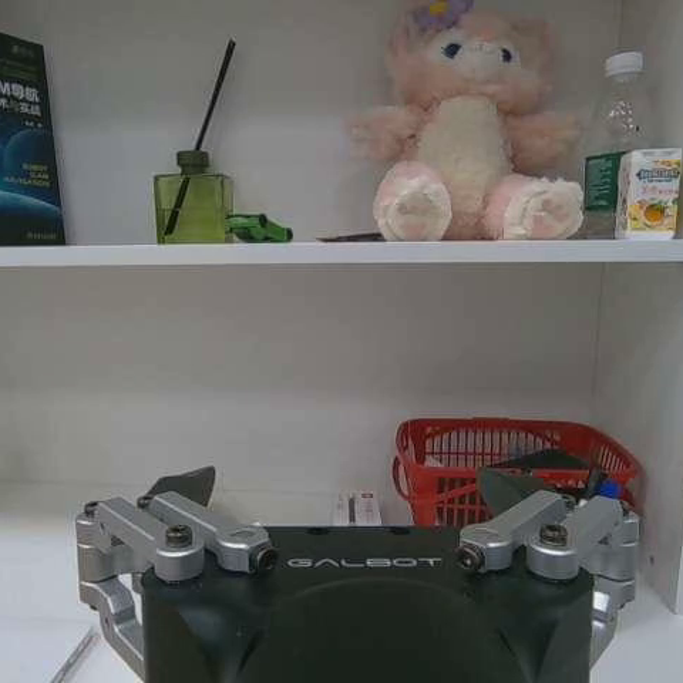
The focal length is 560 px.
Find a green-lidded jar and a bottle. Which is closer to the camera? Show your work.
Green-lidded jar: pixel (199, 212), depth ≈ 70.2 cm
Bottle: pixel (621, 127), depth ≈ 53.9 cm
Compare the depths: 53.9 < 70.2
Closer: bottle
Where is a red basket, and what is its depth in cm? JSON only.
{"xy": [453, 498], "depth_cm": 58.6}
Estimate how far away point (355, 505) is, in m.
0.70
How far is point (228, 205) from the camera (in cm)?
69.4
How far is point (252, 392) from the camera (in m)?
0.78
